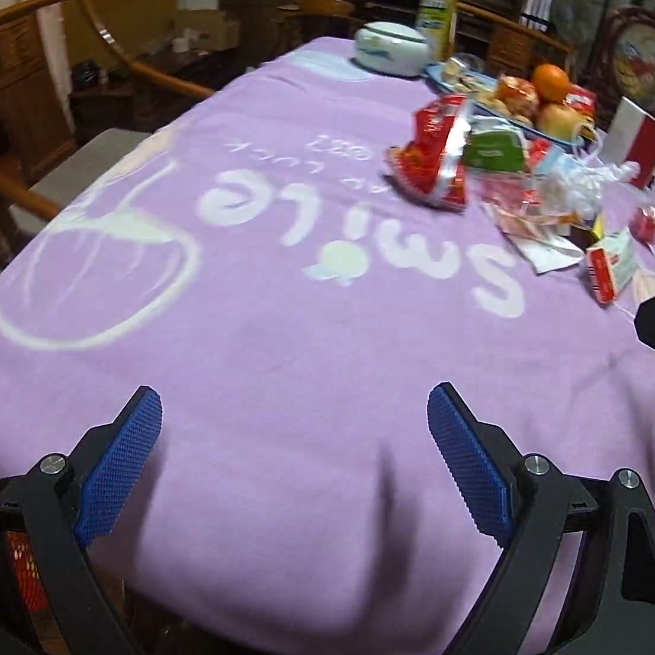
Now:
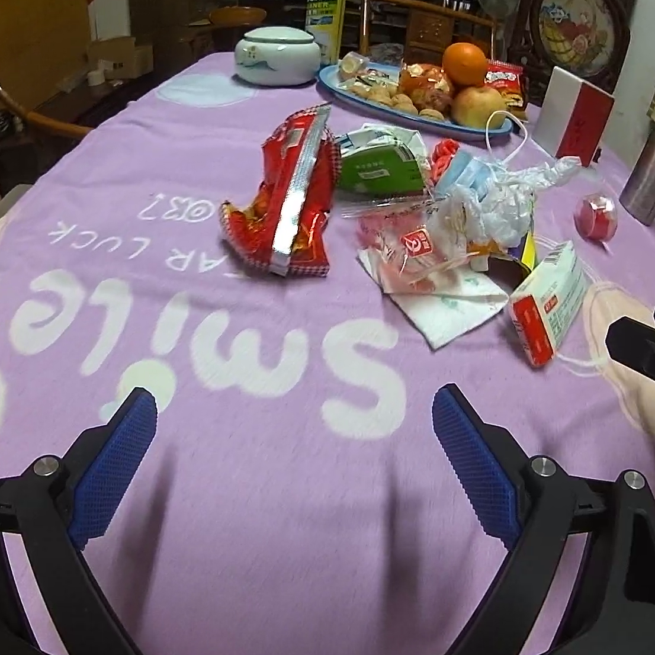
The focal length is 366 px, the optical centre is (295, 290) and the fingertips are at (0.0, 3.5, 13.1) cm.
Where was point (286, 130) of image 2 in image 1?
[440, 105]
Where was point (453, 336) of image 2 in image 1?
[549, 269]
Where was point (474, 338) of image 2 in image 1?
[562, 274]
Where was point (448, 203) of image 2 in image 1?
[547, 181]
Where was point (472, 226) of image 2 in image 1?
[563, 198]
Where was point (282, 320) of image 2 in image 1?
[439, 233]
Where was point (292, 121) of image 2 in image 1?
[445, 98]
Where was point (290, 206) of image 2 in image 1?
[447, 158]
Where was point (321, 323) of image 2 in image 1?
[465, 241]
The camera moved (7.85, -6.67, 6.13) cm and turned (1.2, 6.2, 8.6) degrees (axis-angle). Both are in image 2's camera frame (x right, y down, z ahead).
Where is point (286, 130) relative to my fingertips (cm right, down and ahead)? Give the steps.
Same point in image 1: (440, 105)
Lens distortion: too large to triangulate
Estimated depth ~ 22.8 cm
Right of the camera ~ -0.6 cm
Down from the camera ~ -10.7 cm
From the fingertips = (right, down, depth) - fingertips = (-0.6, -10.7, 22.8) - (0.0, 3.5, 13.1) = (-0.6, -14.2, 9.7) cm
Between the fingers? no
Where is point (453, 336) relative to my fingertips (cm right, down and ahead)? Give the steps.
Same point in image 1: (549, 269)
Lens distortion: too large to triangulate
Estimated depth ~ 20.0 cm
Right of the camera ~ 9.3 cm
Down from the camera ~ 2.7 cm
From the fingertips = (right, down, depth) - fingertips = (9.3, 2.7, 20.0) - (0.0, 3.5, 13.1) = (9.3, -0.8, 6.9) cm
Between the fingers? no
